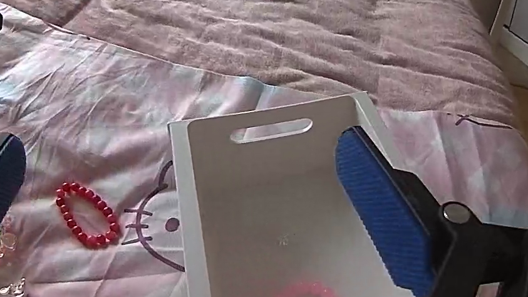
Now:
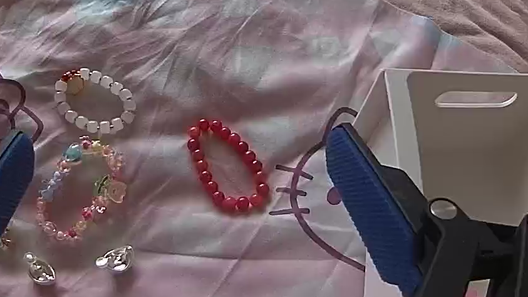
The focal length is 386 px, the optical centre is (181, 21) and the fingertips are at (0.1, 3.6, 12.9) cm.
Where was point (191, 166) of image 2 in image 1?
[61, 217]
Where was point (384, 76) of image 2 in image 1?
[170, 130]
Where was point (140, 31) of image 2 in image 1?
[15, 125]
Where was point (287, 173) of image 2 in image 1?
[132, 214]
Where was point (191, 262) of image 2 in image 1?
[70, 286]
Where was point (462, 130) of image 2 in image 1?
[273, 158]
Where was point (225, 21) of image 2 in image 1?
[77, 110]
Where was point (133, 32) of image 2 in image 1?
[10, 126]
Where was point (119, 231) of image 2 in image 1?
[16, 270]
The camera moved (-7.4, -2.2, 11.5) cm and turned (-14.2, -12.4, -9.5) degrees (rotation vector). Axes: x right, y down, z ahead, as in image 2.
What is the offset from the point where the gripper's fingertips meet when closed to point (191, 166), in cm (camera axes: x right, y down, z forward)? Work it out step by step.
In image 1: (61, 217)
Lens distortion: too large to triangulate
Depth ≈ 28.5 cm
Right of the camera ≈ 0.8 cm
Down from the camera ≈ 11.2 cm
Offset = (right, down, depth) − fingertips = (0.8, 11.2, 28.5) − (0.1, 3.6, 12.9) = (0.7, 7.6, 15.6) cm
If I closed now, would that point be between the fingertips? no
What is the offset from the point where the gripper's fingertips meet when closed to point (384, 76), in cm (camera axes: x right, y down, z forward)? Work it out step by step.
In image 1: (170, 130)
Lens distortion: too large to triangulate
Depth ≈ 21.9 cm
Right of the camera ≈ 12.8 cm
Down from the camera ≈ 3.4 cm
Offset = (right, down, depth) − fingertips = (12.8, 3.4, 21.9) − (0.1, 3.6, 12.9) = (12.7, -0.2, 9.0) cm
If I closed now, would that point be between the fingertips? no
